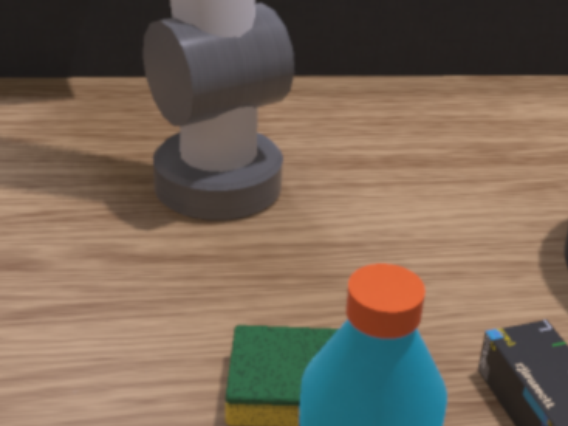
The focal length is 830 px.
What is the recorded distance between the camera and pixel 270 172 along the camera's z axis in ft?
2.213

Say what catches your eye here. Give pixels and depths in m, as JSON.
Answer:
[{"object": "bottle", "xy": [370, 422], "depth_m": 0.325}]

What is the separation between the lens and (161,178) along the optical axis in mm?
673

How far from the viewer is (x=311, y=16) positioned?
0.881m

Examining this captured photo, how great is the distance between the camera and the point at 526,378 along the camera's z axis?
484 mm

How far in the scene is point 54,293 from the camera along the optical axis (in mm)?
592
